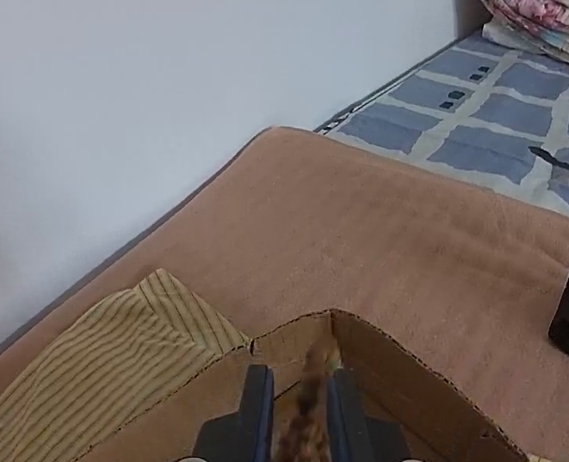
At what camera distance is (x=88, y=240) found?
0.441 meters

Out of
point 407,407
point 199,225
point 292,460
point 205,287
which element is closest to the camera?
point 292,460

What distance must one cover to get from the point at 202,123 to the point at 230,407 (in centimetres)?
32.4

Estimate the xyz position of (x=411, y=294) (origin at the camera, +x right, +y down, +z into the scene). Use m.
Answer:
(0.105, 0.052, 0.384)

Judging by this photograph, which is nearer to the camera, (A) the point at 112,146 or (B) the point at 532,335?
(B) the point at 532,335

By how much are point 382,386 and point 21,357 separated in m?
0.301

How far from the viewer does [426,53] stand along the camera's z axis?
88.6 cm

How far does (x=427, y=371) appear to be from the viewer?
252 mm

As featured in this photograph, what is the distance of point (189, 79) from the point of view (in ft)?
1.539

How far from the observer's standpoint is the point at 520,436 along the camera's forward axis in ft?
0.890

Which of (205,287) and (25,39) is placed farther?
(205,287)

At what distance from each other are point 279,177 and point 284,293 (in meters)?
0.166

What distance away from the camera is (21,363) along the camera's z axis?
1.168 feet

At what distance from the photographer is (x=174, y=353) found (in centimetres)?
35.1

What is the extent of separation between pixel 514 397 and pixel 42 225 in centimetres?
41.3

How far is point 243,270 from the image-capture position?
1.383ft

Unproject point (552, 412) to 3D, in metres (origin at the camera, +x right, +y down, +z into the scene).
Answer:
(0.190, 0.126, 0.281)

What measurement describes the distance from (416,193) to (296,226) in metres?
0.133

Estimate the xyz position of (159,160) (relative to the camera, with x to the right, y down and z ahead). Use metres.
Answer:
(-0.129, -0.073, 0.478)

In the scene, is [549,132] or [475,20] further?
[475,20]

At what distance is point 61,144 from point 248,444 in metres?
0.371

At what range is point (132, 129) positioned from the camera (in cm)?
43.7

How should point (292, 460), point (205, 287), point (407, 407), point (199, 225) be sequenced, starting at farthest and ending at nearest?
point (199, 225) → point (205, 287) → point (407, 407) → point (292, 460)
